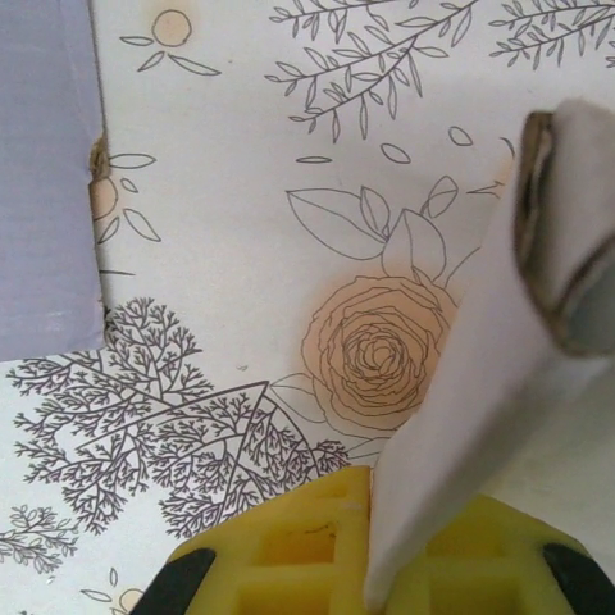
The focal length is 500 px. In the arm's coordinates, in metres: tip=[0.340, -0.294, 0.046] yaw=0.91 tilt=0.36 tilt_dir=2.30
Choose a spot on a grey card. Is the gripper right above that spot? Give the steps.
Grey card: at (26, 82)
Going straight down, the gripper lands at: (368, 434)
Error right in the image: about -0.073 m
Error up in the image: about 0.083 m
Image right, in the arm's axes = (cos(yaw), sin(yaw)) = (cos(0.91), sin(0.91)) = (0.614, 0.790)
Image up, in the arm's axes = (-sin(yaw), cos(yaw)) = (-0.790, 0.614)
Move = error right * image right + error up * image up = -0.073 * (0.614, 0.790) + 0.083 * (-0.790, 0.614) = (-0.110, -0.007) m
New position = tip + move = (0.340, -0.294) + (-0.110, -0.007) = (0.230, -0.301) m
Length of the move = sqrt((-0.110)^2 + (-0.007)^2) = 0.110 m
Lined up (within 0.02 m)? 0.110 >= 0.02, so no
